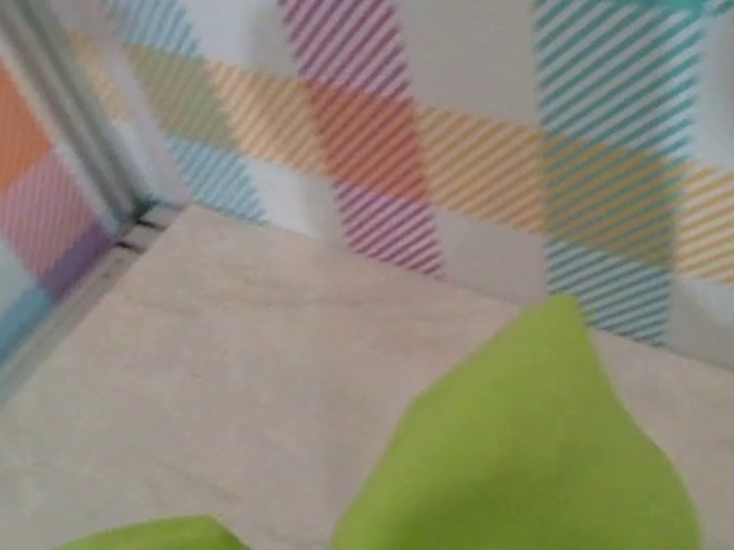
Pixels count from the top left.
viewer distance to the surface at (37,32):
686 mm.
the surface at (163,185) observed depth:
788 mm.
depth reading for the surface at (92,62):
704 mm.
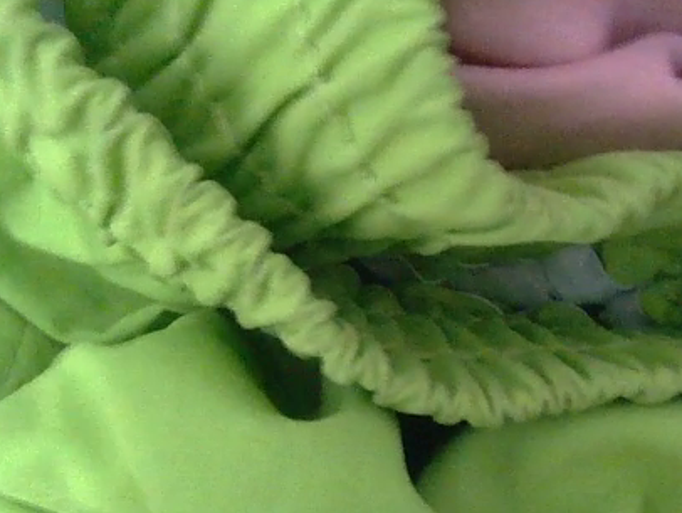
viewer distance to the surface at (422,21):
64 mm.
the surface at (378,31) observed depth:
65 mm.
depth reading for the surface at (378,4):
65 mm.
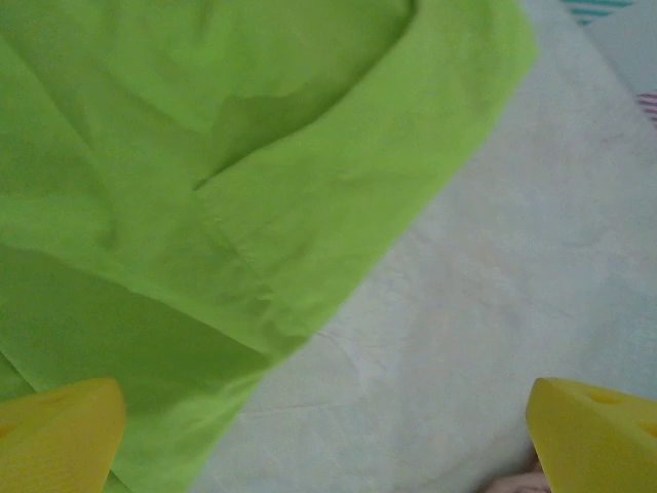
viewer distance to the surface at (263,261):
136 mm.
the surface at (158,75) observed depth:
120 mm.
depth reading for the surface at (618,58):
305 mm.
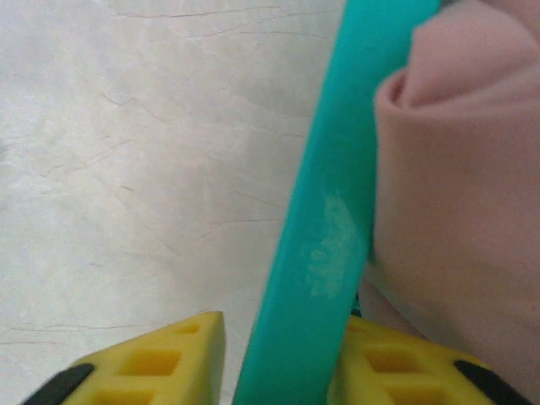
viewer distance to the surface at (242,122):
157 mm.
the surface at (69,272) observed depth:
151 mm.
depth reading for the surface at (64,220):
149 mm.
